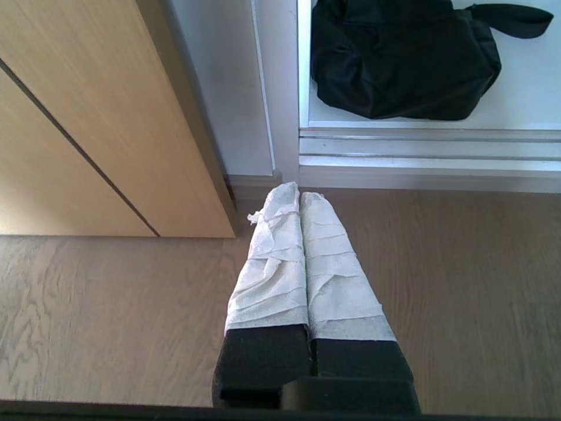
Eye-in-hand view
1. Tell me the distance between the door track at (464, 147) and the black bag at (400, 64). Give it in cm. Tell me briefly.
Approximately 20.6 cm.
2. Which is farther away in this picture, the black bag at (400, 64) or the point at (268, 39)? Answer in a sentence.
The black bag at (400, 64) is further.
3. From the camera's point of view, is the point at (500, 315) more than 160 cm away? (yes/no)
no
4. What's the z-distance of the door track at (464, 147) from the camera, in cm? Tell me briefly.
Maybe 77.0 cm.
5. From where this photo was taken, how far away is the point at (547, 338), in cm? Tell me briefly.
Approximately 68.0 cm.
